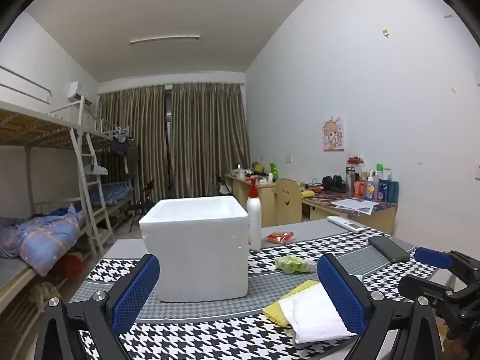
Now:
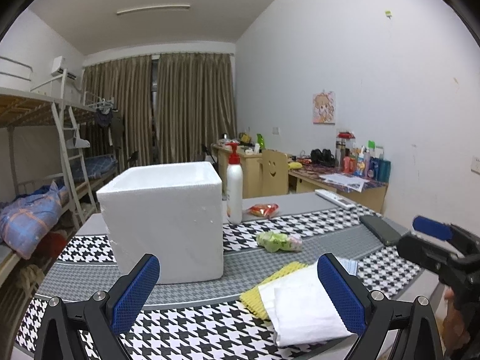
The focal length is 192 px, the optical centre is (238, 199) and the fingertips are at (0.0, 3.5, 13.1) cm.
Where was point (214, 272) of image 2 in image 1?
[240, 291]
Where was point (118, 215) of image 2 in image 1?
[157, 242]
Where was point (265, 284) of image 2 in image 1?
[284, 299]
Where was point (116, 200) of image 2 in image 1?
[156, 229]
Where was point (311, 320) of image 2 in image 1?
[326, 321]
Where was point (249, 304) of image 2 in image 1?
[271, 315]
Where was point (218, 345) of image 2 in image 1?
[246, 349]
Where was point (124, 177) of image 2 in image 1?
[159, 208]
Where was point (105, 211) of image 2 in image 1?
[146, 238]
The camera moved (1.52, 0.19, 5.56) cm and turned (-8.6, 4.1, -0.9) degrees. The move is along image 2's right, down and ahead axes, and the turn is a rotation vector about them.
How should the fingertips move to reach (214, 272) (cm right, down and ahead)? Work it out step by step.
In image 1: (240, 291)
Lens distortion: too large to triangulate
Depth by eye ≈ 28.2 cm
Right of the camera ≈ -3.6 cm
Down from the camera ≈ 11.4 cm
From the fingertips = (right, down, depth) - fingertips = (-3.6, 11.4, 28.2) - (0.0, 3.5, 13.1) = (-3.6, 7.9, 15.1) cm
Between the fingers? no
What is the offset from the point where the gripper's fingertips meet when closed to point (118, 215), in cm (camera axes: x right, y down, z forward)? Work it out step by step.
In image 1: (157, 242)
Lens distortion: too large to triangulate
Depth by eye ≈ 21.5 cm
Right of the camera ≈ -15.7 cm
Down from the camera ≈ 2.2 cm
From the fingertips = (right, down, depth) - fingertips = (-15.7, 2.2, 21.5) - (0.0, 3.5, 13.1) = (-15.7, -1.3, 8.4) cm
Between the fingers? no
